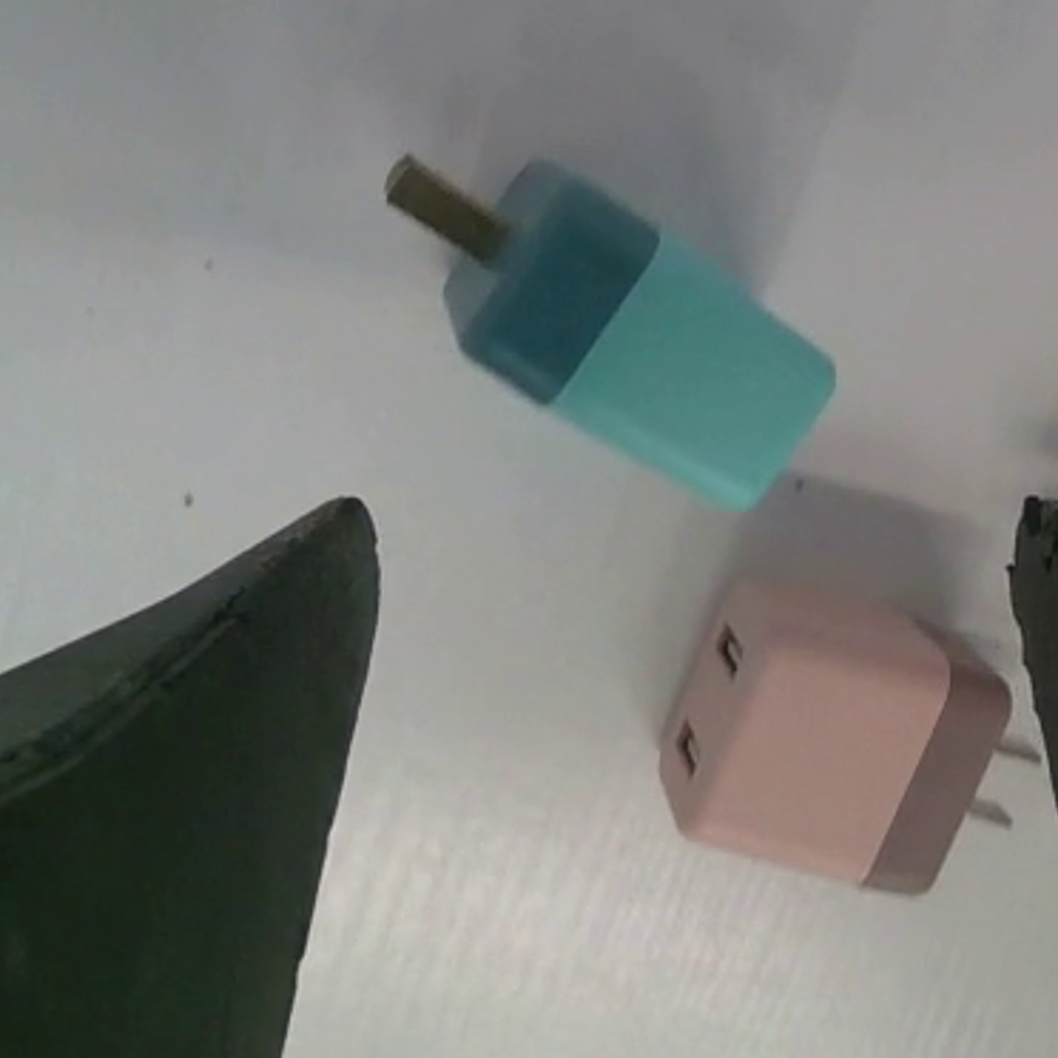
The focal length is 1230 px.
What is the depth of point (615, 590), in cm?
20.3
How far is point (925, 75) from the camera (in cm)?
19.5
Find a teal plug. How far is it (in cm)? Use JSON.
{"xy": [604, 317], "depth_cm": 14.9}
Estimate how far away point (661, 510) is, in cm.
20.1
